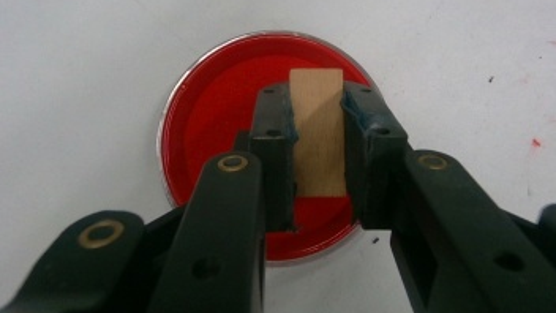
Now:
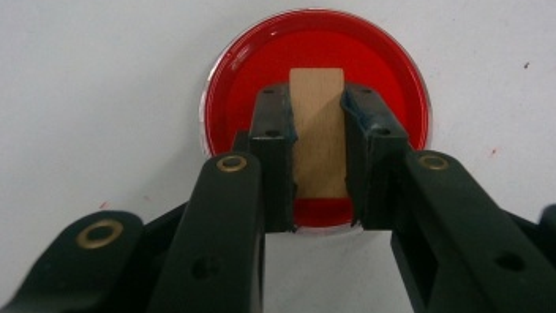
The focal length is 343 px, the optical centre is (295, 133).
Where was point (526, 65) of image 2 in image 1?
[491, 79]
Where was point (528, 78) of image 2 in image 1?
[492, 92]
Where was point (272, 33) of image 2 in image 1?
[229, 61]
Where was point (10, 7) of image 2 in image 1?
out of view
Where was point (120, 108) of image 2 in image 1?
[77, 140]
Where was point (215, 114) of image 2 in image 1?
[173, 149]
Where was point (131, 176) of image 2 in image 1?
[93, 210]
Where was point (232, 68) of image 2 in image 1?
[189, 100]
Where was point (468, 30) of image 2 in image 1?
[433, 44]
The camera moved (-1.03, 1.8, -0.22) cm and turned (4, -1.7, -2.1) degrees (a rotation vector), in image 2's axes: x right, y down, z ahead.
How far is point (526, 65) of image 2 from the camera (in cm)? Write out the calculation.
Match in image 1: (491, 79)
Lens distortion: small
Without the rotation = (491, 79) rotated by (-4, 1.7, 2.1) degrees = (505, 110)
Shift in y = 110 − 65 = 45 px
Pixels from centre = 110 − 133 = -23 px
Depth = (focal length × move down − pixels from centre × move ahead) / shift = (343 × 1.8 − (-23) × (-0.22)) / 45 = (617.4 − 5.06) / 45 = 612.34 / 45 = 13.6 cm
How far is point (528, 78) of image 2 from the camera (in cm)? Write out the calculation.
Match in image 1: (492, 92)
Lens distortion: small
Without the rotation = (492, 92) rotated by (-4, 1.7, 2.1) degrees = (506, 123)
Shift in y = 123 − 78 = 45 px
Pixels from centre = 123 − 133 = -10 px
Depth = (focal length × move down − pixels from centre × move ahead) / shift = (343 × 1.8 − (-10) × (-0.22)) / 45 = (617.4 − 2.2) / 45 = 615.2 / 45 = 13.7 cm
